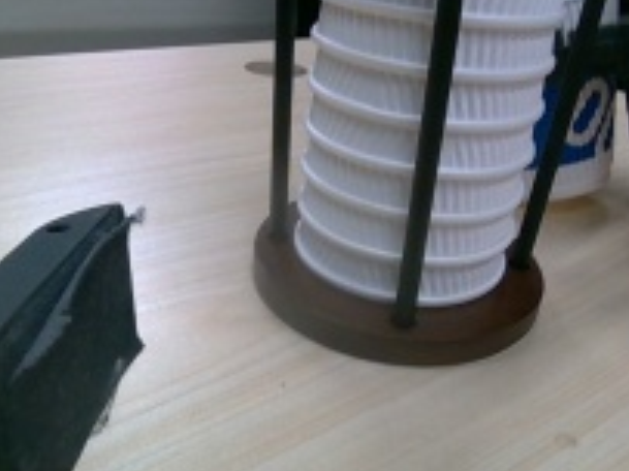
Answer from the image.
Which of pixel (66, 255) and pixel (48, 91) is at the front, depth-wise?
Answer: pixel (66, 255)
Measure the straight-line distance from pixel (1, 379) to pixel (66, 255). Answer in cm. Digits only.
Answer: 2.0
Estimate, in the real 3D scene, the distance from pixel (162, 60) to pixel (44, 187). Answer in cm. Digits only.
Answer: 23.8
